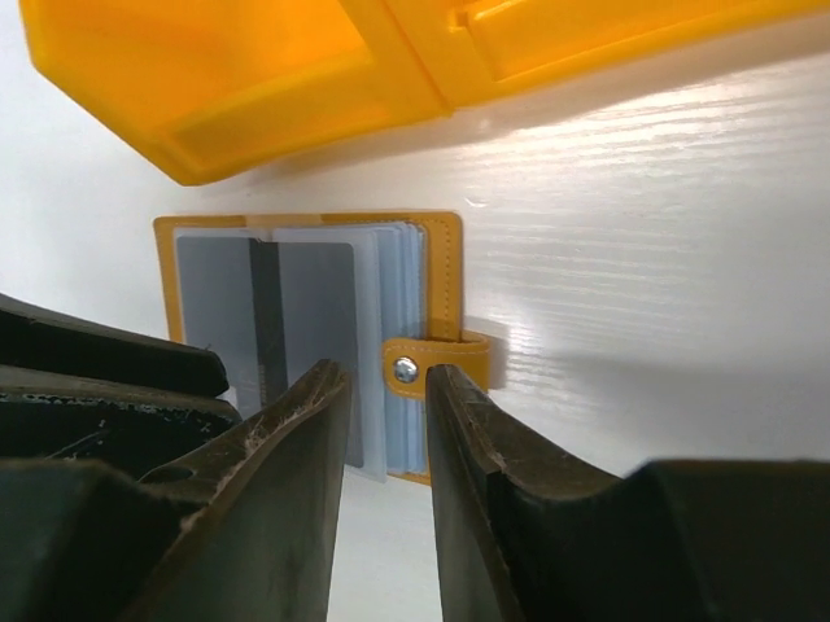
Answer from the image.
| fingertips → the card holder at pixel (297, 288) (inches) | 3.8 |
